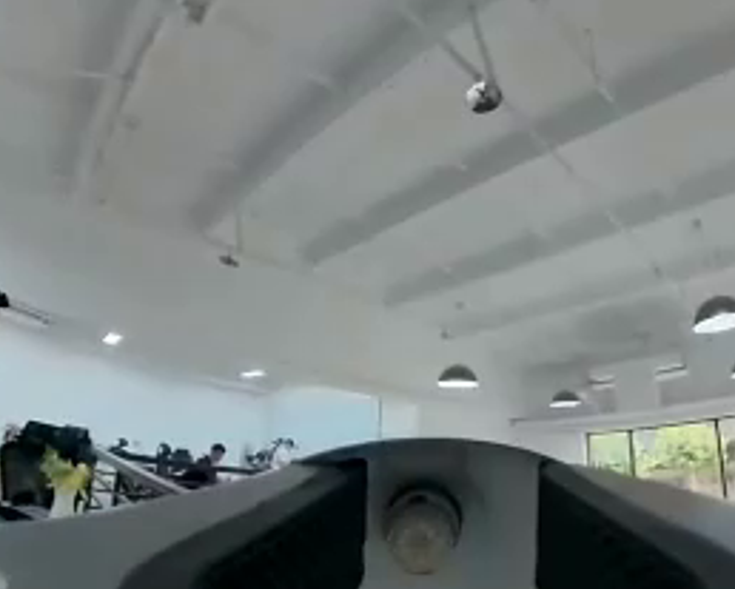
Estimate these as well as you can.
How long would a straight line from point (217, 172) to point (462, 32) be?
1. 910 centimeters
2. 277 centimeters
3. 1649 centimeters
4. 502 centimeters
2
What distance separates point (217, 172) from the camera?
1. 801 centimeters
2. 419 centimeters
2
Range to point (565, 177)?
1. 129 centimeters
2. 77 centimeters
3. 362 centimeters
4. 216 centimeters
3
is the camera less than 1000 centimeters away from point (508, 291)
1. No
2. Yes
2
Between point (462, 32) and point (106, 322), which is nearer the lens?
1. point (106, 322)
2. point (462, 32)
2
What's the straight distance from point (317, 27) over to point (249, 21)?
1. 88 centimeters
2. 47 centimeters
2
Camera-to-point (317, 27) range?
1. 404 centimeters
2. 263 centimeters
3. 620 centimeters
2
